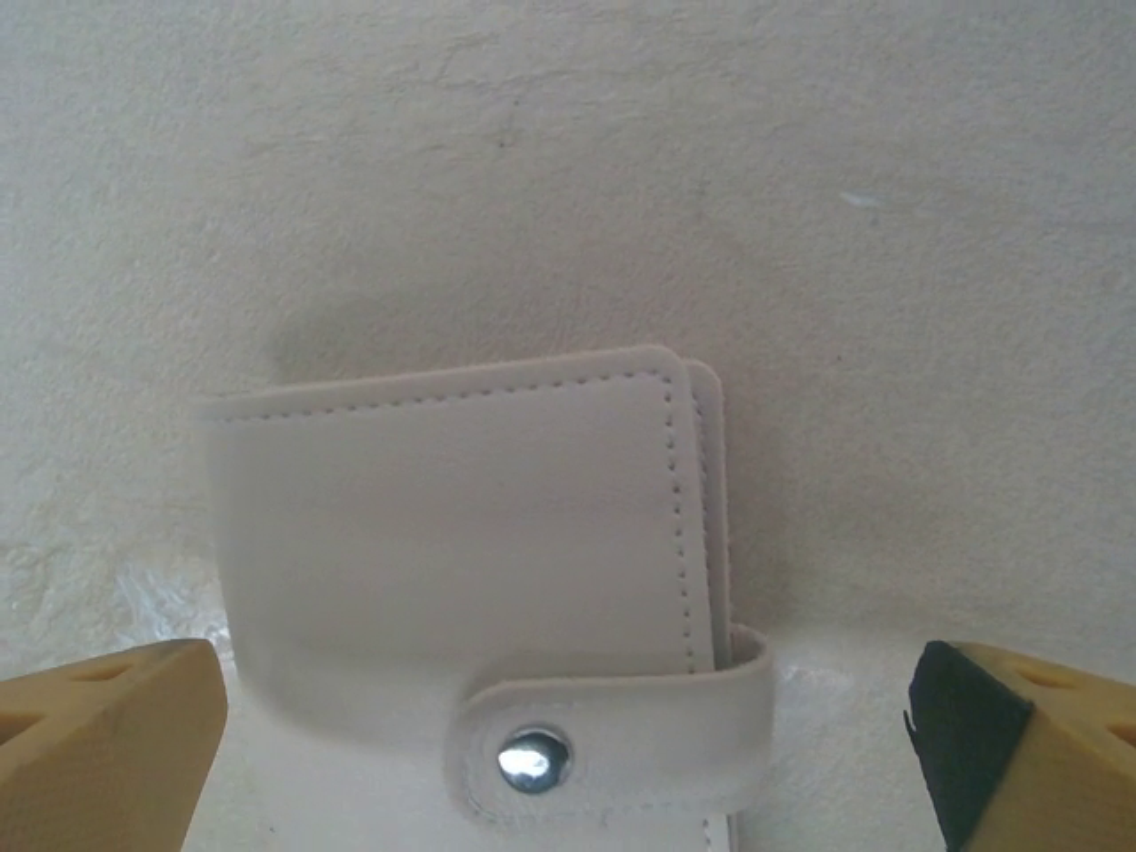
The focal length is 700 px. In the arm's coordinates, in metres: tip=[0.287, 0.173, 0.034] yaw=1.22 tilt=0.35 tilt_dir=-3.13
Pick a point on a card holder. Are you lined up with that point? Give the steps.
Card holder: pixel (462, 531)
Going straight down, the gripper lands at: (568, 673)
Offset right in the picture ≈ -0.014 m
Offset up in the picture ≈ 0.020 m
Picture right, in the arm's axes = (cos(yaw), sin(yaw)) = (cos(1.22), sin(1.22)) = (0.344, 0.939)
Picture up, in the arm's axes = (-sin(yaw), cos(yaw)) = (-0.939, 0.344)
Move = offset right * picture right + offset up * picture up = -0.014 * (0.344, 0.939) + 0.020 * (-0.939, 0.344) = (-0.024, -0.006) m
New position = tip + move = (0.287, 0.173) + (-0.024, -0.006) = (0.263, 0.167) m
Distance to move = sqrt((-0.024)^2 + (-0.006)^2) = 0.025 m
Lined up (within 0.02 m)? 0.025 >= 0.02, so no
